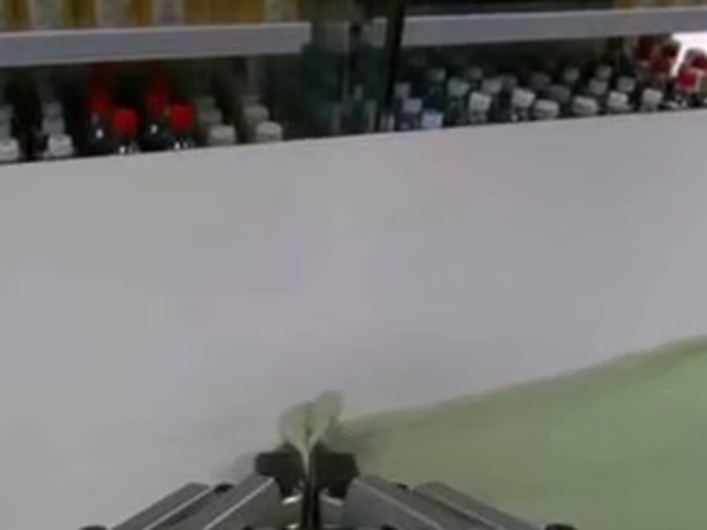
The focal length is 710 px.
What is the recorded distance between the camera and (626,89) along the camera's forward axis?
4.380ft

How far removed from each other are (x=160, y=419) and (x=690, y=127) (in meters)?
0.451

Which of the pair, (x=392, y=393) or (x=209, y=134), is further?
(x=209, y=134)

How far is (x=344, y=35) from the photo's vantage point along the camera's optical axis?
900 millimetres

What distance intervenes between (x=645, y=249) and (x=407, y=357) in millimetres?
165

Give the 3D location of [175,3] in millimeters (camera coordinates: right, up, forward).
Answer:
(-223, 324, 870)

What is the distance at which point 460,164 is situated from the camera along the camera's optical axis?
434 millimetres

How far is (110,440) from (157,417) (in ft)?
0.060

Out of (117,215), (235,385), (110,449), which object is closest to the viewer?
(110,449)

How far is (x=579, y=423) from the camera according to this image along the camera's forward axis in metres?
0.258

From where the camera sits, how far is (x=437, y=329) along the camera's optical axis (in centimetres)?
29.7

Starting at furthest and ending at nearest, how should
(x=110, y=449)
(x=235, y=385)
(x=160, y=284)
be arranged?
(x=160, y=284), (x=235, y=385), (x=110, y=449)

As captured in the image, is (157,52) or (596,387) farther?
(157,52)

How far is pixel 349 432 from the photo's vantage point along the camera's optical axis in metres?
0.239

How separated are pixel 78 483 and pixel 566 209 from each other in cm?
29.5

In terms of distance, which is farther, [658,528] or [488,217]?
[488,217]

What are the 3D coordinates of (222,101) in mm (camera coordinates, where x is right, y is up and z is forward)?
(-208, 255, 1106)

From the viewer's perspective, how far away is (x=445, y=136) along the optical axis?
1.536 ft

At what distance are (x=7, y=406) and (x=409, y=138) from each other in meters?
0.306

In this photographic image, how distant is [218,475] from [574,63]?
4.419ft

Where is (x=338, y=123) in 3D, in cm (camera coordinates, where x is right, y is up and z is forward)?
(-2.4, 19.0, 96.9)

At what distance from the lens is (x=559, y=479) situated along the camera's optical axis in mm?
234

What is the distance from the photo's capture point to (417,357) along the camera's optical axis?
27.9 centimetres
